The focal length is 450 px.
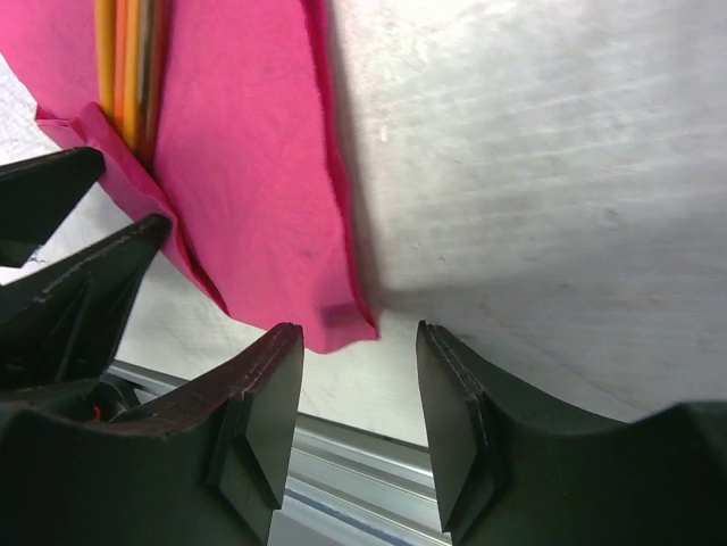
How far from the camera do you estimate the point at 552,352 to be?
127 mm

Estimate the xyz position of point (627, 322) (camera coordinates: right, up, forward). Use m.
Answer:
(0.067, -0.013, 0.111)

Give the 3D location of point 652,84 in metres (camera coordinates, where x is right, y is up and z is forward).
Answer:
(0.057, 0.037, 0.087)

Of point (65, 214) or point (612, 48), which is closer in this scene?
point (612, 48)

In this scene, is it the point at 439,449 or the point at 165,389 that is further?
the point at 165,389

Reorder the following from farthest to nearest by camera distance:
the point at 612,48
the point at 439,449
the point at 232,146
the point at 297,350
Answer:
1. the point at 232,146
2. the point at 297,350
3. the point at 439,449
4. the point at 612,48

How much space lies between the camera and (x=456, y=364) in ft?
0.336

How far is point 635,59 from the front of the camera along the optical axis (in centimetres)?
8.7

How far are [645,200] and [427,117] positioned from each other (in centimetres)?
5.5

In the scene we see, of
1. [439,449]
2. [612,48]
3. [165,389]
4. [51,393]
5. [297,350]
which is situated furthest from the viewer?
[165,389]

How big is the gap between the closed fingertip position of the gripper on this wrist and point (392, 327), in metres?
0.018

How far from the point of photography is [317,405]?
0.215 metres

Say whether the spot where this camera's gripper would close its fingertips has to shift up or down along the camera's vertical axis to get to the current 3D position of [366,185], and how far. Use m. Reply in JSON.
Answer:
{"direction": "up", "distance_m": 0.045}

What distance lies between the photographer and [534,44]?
0.095 metres

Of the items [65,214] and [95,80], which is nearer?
[95,80]

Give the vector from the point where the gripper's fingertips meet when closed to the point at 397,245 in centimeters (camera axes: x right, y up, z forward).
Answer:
(1.4, 2.7, -0.7)

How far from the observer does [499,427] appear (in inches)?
2.65

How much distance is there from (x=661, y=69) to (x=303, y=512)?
29.3 cm

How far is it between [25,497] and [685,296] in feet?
0.395

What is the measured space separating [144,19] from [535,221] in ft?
0.479

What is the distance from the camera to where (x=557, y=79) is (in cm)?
9.6

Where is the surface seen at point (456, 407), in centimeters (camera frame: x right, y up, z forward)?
(2.0, -2.9, 9.5)

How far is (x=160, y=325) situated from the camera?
279 millimetres

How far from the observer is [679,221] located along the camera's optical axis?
0.095m

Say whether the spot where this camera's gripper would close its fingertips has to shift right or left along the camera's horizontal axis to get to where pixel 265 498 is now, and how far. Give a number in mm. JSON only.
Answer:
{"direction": "left", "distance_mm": 18}

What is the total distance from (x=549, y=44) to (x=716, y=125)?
36mm

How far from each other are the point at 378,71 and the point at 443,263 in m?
0.057
